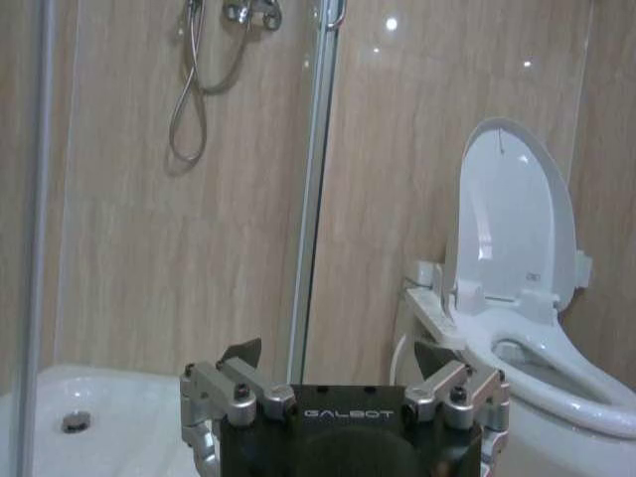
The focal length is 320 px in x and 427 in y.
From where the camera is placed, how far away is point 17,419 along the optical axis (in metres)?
0.445

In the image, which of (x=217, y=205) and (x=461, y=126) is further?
(x=461, y=126)

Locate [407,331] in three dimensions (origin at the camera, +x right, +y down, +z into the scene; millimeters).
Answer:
(271, 229, 1068)

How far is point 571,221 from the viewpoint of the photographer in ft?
3.392

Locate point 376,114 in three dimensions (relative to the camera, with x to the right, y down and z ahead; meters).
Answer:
(0.199, -0.364, 1.281)

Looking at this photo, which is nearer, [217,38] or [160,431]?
[160,431]

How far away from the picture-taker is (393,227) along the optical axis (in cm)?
129.4

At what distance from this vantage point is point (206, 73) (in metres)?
1.177

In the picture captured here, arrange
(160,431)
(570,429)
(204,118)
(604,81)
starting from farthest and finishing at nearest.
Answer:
(604,81)
(204,118)
(160,431)
(570,429)

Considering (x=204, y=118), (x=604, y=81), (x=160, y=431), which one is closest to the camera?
(x=160, y=431)

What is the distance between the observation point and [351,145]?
49.89 inches

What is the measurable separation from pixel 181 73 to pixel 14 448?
982mm

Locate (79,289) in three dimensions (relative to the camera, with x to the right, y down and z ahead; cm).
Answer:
(-85.8, 13.5, 111.8)

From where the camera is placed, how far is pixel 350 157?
126.7cm

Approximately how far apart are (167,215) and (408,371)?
927mm

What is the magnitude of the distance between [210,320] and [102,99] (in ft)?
2.257

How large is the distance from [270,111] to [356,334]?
2.355 feet

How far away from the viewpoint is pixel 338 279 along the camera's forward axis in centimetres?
126.3

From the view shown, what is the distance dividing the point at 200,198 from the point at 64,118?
0.475 metres

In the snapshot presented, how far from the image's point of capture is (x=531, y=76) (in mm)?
1382

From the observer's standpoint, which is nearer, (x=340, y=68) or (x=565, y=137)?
(x=340, y=68)

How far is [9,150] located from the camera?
0.884m

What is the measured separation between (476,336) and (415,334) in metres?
0.181
